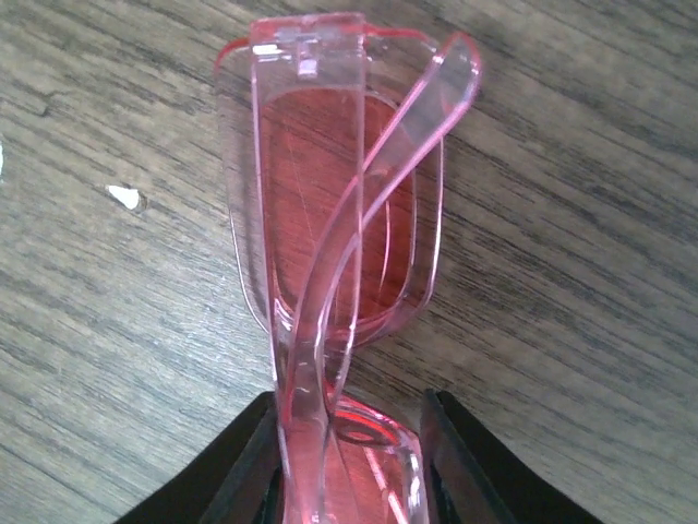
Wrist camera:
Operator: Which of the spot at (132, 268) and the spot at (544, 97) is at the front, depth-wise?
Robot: The spot at (544, 97)
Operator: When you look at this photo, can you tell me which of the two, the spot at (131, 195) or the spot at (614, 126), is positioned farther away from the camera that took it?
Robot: The spot at (131, 195)
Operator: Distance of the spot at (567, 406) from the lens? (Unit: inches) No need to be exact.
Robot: 4 inches
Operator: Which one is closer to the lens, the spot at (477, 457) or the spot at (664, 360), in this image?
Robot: The spot at (477, 457)
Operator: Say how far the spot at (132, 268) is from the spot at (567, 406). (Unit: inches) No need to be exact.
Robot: 4 inches
